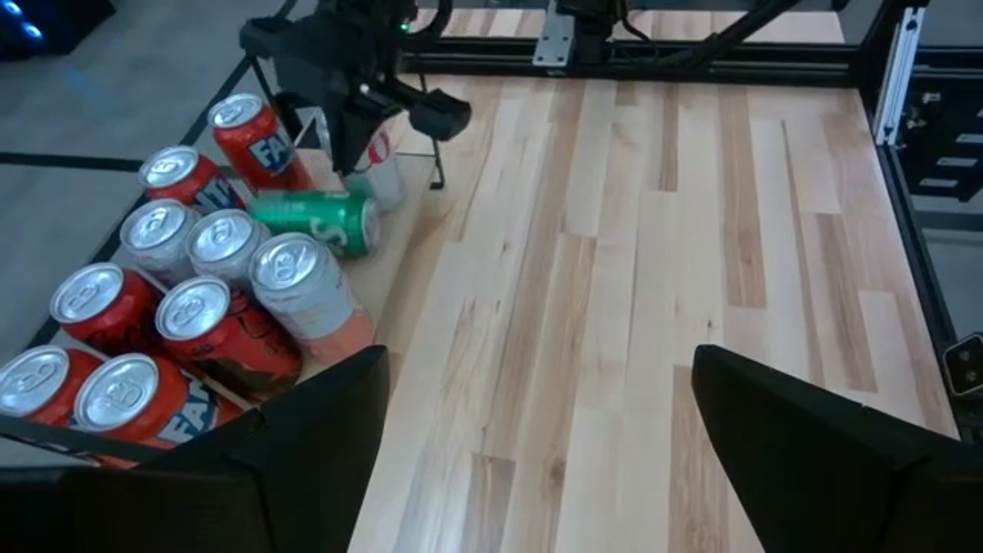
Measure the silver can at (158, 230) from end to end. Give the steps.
True size ≈ 6.7 cm
Endpoints: (154, 277), (162, 200)
Apparent size = sqrt((162 - 154)^2 + (277 - 200)^2) = 77 px
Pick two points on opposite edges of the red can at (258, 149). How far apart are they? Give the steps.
True size ≈ 6.1 cm
Endpoints: (233, 164), (286, 133)
Apparent size = sqrt((286 - 233)^2 + (164 - 133)^2) = 61 px
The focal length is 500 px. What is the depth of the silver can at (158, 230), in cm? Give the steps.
Distance = focal length * true size / apparent size = 500 * 6.7 / 77 = 43.5 cm
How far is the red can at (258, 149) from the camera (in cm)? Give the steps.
Distance = focal length * true size / apparent size = 500 * 6.1 / 61 = 50.0 cm
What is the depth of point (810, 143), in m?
0.617
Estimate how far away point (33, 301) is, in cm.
165.3
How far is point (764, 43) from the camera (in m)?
0.707
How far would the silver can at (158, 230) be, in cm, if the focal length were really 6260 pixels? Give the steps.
Distance = focal length * true size / apparent size = 6260 * 6.7 / 77 = 544.7 cm
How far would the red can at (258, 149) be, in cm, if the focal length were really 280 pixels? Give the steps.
Distance = focal length * true size / apparent size = 280 * 6.1 / 61 = 28.0 cm
